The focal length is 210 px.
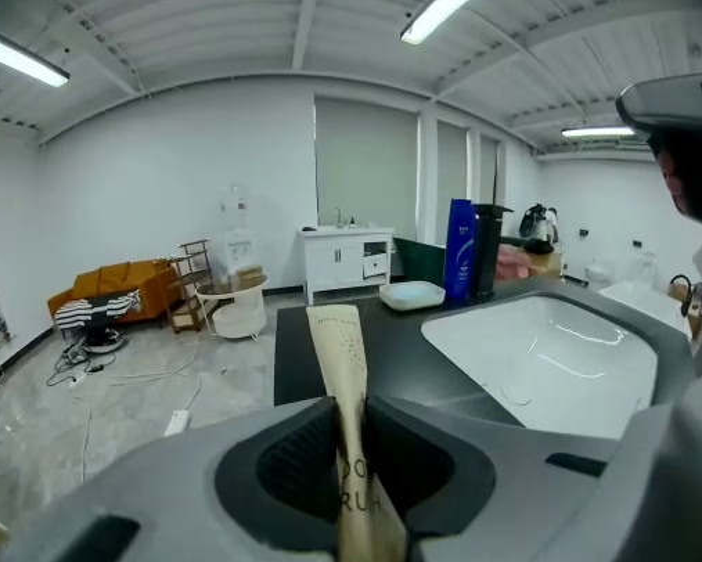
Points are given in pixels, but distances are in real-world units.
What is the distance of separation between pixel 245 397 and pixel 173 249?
214.7 cm

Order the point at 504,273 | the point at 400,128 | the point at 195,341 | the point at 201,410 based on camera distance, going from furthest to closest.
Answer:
1. the point at 400,128
2. the point at 504,273
3. the point at 195,341
4. the point at 201,410

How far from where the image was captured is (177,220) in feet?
6.666

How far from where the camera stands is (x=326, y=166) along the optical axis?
2475mm

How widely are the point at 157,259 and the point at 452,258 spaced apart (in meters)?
3.007

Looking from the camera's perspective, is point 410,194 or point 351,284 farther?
point 410,194

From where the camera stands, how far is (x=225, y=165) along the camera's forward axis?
2.060 metres

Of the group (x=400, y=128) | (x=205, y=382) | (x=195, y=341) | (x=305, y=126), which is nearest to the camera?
(x=205, y=382)

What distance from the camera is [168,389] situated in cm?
103.0

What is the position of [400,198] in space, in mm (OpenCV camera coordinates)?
(730, -1220, 2949)

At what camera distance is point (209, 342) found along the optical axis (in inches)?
61.39

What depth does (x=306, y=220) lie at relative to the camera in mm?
2549

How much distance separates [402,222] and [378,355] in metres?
3.073

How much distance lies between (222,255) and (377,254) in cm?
188.7

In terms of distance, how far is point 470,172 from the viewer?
3123 mm

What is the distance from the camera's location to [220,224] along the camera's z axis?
2.224m

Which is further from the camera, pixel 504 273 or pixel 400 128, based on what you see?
pixel 400 128

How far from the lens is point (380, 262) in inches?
97.62

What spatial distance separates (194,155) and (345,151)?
183.7 centimetres

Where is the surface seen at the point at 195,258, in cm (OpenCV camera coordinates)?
(-186.0, -30.0, 217.5)

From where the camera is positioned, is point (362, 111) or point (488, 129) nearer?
point (362, 111)

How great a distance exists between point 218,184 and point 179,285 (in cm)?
123.3

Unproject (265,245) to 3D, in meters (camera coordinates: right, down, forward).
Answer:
(-1.057, -0.446, 2.465)
